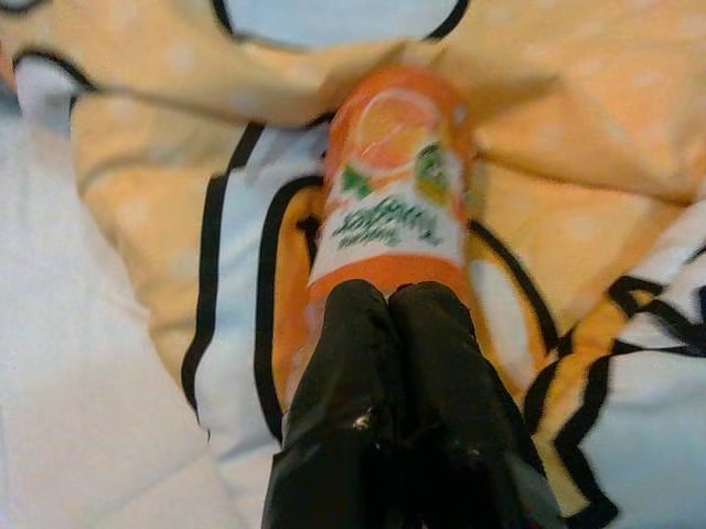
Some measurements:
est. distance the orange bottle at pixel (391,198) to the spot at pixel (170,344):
91 mm.
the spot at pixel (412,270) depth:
131 mm.
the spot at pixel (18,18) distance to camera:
153 mm.
